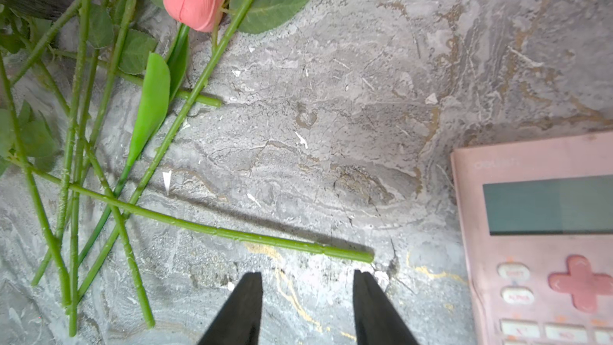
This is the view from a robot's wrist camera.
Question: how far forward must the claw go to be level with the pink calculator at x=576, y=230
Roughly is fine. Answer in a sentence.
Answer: Ignoring sideways offset, the pink calculator at x=576, y=230 is ahead of the fingertips along the tool axis by 2 cm.

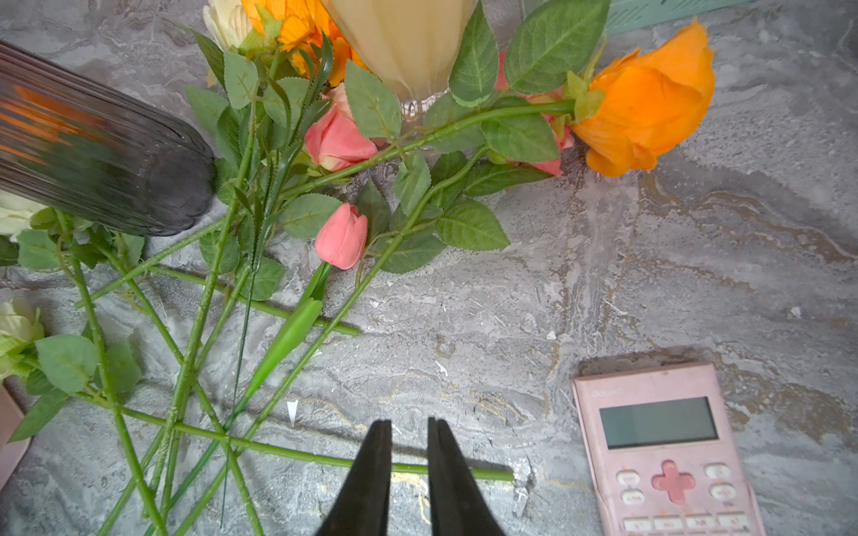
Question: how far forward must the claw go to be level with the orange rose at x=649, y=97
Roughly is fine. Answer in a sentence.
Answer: Ignoring sideways offset, the orange rose at x=649, y=97 is ahead of the fingertips along the tool axis by 12 cm.

